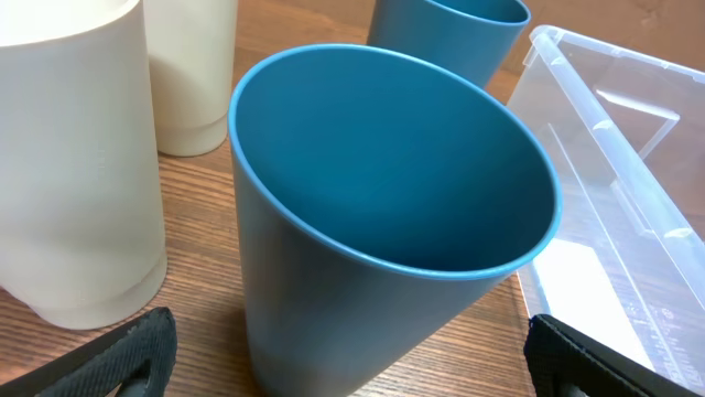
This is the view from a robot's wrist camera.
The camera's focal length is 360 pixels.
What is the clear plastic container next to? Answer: The clear plastic container is next to the blue cups.
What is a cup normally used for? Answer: Holding drinks
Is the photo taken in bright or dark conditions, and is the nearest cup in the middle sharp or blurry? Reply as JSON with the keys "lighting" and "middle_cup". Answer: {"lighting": "bright", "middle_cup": "sharp"}
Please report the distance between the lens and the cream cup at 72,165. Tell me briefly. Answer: About 0.116 m.
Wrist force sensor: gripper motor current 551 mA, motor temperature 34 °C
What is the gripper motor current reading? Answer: 551 mA
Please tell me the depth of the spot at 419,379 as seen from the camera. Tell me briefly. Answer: That's 0.221 m.
